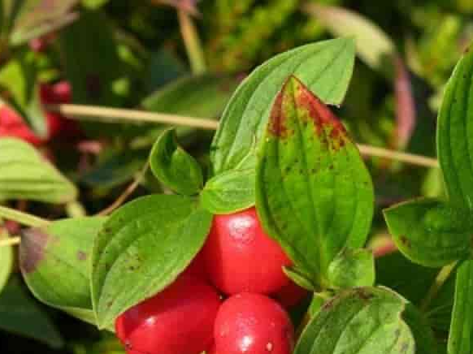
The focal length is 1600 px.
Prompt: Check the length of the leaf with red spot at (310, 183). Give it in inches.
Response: Roughly 0.7 inches

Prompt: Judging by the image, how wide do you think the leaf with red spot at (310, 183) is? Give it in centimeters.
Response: Roughly 1.0 centimeters

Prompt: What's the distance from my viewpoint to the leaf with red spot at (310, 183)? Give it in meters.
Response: Roughly 0.140 meters

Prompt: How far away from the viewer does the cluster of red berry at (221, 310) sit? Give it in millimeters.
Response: Roughly 140 millimeters

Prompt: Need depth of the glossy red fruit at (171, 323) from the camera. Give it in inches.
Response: Roughly 5.5 inches

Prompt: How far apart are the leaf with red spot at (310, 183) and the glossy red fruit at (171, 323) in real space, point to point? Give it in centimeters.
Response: Roughly 1.7 centimeters

